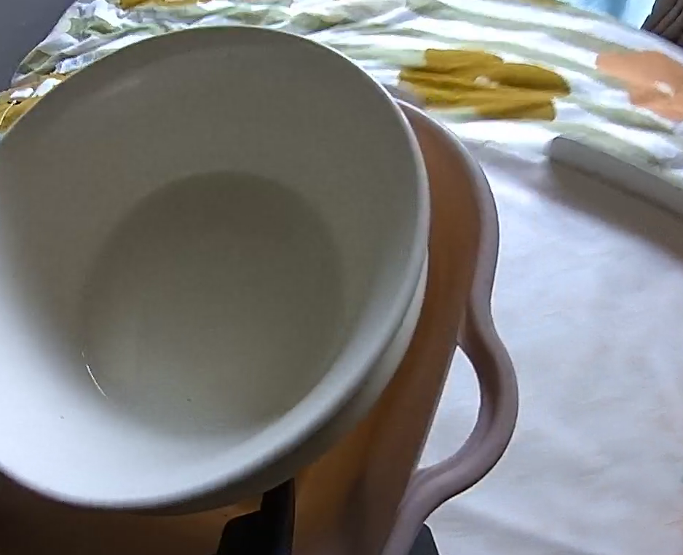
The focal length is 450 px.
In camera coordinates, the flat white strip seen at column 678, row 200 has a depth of 28.4 centimeters.
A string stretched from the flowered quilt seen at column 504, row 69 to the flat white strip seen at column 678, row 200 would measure 50.5 centimeters.
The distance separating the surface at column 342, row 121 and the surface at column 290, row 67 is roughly 2.1 centimeters.
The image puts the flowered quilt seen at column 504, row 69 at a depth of 69.1 centimeters.
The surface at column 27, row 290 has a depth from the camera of 10.2 centimeters.
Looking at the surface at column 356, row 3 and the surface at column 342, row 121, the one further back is the surface at column 356, row 3.
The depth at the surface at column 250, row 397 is 10.4 centimeters.
